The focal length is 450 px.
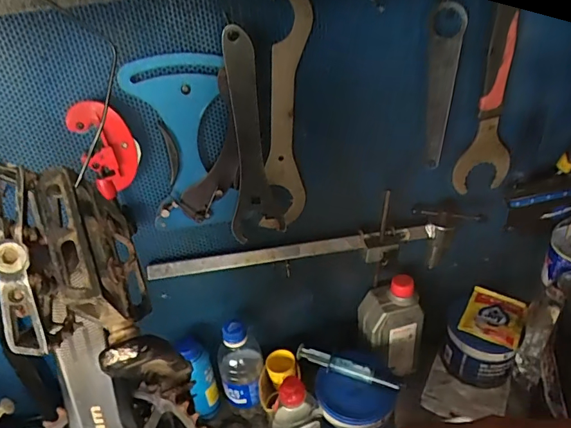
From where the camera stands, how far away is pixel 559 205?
1.941ft

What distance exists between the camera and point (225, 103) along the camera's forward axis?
482 mm

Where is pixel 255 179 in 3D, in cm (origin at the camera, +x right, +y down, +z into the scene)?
(-3.4, -3.9, 51.6)

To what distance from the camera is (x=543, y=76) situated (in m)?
0.506

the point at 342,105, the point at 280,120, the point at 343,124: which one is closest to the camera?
the point at 280,120

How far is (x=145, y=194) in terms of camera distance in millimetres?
510

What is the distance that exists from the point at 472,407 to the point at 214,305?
0.395 metres

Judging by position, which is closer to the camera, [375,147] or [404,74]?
[404,74]

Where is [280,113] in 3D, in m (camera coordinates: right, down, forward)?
(-0.006, -0.111, 0.499)

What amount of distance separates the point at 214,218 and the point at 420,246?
278mm

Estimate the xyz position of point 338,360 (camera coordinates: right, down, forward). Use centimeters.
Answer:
(7.1, 19.7, 60.4)

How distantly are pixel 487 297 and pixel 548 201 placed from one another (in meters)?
0.184

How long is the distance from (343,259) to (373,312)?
0.101 m

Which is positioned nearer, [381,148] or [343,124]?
[343,124]

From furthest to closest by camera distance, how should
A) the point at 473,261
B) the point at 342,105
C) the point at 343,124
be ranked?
1. the point at 473,261
2. the point at 343,124
3. the point at 342,105

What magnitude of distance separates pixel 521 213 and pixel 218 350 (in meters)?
0.453

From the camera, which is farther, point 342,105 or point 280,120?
point 342,105

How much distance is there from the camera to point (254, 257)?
56.7 centimetres

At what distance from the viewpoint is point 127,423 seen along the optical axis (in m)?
0.330

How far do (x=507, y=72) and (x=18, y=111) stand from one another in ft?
1.738

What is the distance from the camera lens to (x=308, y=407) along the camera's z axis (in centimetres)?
57.9

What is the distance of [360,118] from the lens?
59.1cm

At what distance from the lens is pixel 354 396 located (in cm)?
57.9
